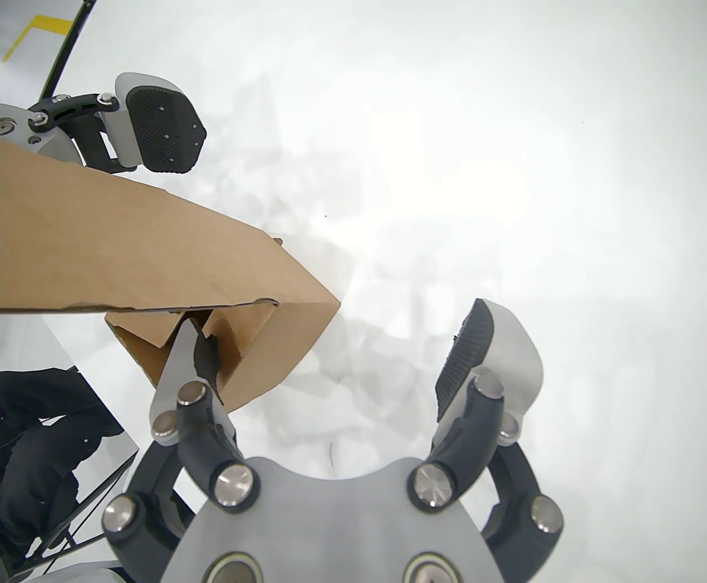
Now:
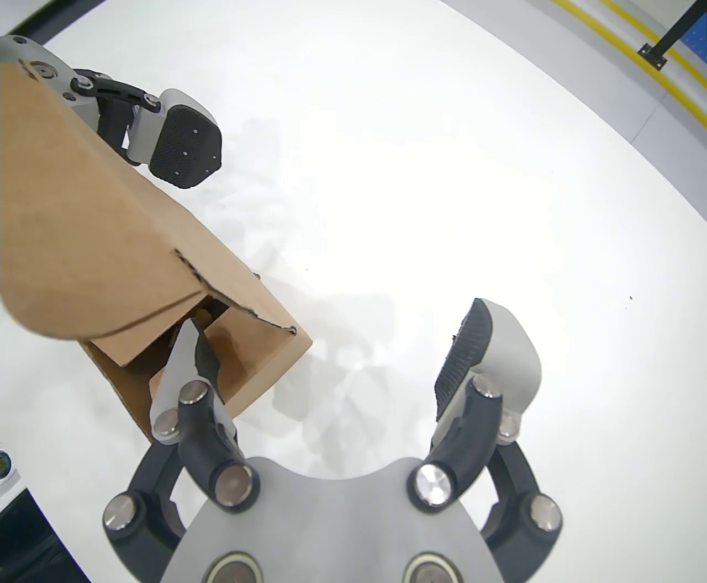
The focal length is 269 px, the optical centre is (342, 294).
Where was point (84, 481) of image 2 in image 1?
hidden
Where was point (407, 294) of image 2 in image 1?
[449, 211]
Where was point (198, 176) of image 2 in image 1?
[191, 154]
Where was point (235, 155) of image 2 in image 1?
[226, 123]
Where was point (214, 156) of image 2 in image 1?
[194, 125]
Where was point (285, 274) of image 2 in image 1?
[307, 230]
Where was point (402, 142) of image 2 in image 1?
[398, 22]
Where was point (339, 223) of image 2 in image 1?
[349, 153]
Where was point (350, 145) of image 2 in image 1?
[337, 55]
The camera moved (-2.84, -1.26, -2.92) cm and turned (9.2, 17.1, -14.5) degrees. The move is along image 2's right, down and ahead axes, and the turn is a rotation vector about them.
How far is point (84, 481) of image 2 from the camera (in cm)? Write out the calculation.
Match in image 1: hidden, so can't triangulate
Depth by eye ≈ 18.8 cm
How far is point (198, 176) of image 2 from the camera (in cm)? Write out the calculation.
Match in image 1: (191, 154)
Lens distortion: too large to triangulate
Depth by eye ≈ 18.9 cm
